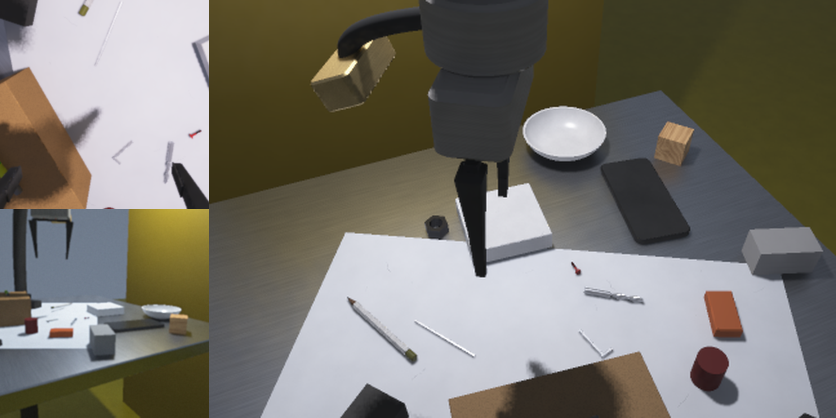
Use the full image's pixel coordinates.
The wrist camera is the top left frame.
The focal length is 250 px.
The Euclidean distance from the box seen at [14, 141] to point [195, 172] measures 0.242 m.
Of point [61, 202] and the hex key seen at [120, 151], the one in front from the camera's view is point [61, 202].
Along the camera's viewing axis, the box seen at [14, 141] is 0.262 m out.
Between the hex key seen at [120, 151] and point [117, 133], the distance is 0.027 m.
